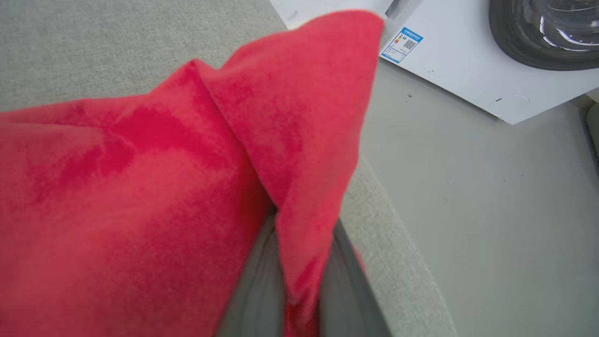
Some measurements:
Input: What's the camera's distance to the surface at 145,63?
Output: 136 mm
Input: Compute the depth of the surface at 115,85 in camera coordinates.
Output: 124 mm
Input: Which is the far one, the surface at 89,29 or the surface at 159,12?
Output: the surface at 159,12
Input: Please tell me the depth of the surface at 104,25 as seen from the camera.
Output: 137 mm
